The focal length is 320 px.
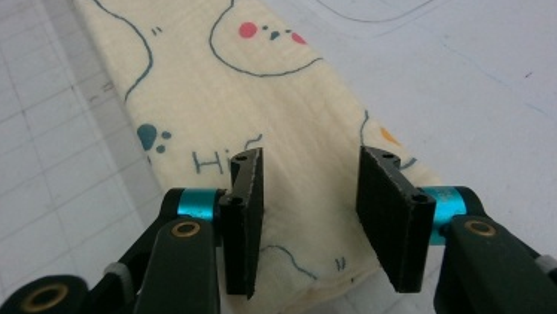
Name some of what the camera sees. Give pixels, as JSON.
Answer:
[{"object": "cloth", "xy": [261, 103]}]

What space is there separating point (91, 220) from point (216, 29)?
0.311ft

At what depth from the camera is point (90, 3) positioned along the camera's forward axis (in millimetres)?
149

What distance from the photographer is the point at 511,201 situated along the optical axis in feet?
0.366

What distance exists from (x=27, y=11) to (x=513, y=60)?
0.836ft

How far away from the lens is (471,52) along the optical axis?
5.76 inches

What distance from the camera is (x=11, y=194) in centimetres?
12.8

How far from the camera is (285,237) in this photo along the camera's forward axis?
9.0 centimetres

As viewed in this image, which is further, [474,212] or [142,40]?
[142,40]

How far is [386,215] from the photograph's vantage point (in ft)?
0.247

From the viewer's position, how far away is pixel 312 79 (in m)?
0.116

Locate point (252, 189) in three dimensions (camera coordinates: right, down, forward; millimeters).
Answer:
(-6, 8, 75)

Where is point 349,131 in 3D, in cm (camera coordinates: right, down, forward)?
(2.2, -0.8, 10.3)

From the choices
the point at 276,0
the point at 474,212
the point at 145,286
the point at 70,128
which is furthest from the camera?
the point at 276,0

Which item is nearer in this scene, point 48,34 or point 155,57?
point 155,57

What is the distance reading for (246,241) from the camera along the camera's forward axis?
6.9 centimetres

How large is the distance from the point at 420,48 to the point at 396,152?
0.076 m
